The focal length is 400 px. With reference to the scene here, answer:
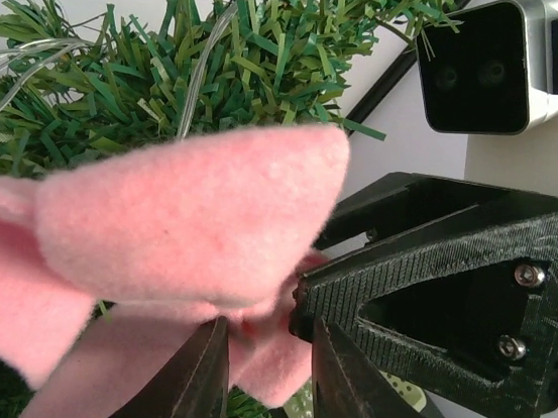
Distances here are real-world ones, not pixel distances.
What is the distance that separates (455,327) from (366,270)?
0.050m

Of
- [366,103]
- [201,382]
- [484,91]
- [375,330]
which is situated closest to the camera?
[201,382]

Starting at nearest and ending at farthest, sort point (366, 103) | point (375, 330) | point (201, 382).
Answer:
point (201, 382)
point (375, 330)
point (366, 103)

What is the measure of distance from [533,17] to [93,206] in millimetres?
136

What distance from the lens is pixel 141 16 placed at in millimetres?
482

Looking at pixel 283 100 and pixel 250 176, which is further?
pixel 283 100

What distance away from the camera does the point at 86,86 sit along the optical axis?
11.5cm

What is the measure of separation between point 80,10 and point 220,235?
0.482 m

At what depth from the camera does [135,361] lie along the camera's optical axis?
0.079 meters

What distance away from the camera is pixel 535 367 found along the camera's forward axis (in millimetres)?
111

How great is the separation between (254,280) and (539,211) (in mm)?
81

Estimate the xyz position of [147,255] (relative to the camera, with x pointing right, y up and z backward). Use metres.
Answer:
(-0.024, -0.009, -0.071)

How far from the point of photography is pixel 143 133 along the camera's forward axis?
11.4 cm

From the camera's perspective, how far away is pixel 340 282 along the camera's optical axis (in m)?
0.096

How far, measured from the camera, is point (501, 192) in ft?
0.427

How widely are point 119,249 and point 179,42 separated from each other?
0.074 meters

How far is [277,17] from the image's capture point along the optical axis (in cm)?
11.2

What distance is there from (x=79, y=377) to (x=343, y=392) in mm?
55

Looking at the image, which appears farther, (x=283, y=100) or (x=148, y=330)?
(x=283, y=100)

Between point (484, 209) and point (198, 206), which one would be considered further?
point (484, 209)

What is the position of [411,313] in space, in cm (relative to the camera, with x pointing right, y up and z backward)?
(4.5, -3.5, -13.5)

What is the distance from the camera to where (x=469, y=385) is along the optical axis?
0.110 m

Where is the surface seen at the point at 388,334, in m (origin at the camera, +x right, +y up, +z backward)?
(0.029, -0.033, -0.105)
